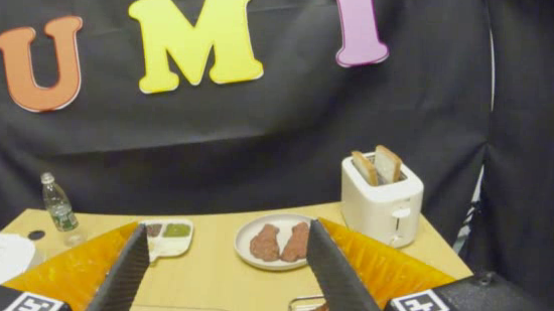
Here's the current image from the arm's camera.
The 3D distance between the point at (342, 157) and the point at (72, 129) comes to 32 inches.
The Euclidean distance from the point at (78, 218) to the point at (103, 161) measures 9 inches.
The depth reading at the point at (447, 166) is 40 inches.
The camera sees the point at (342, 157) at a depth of 38 inches.
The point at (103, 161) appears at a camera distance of 35 inches.
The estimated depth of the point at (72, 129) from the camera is 33 inches.
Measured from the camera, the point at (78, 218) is 32 inches away.
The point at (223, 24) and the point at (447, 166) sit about 35 inches from each other.
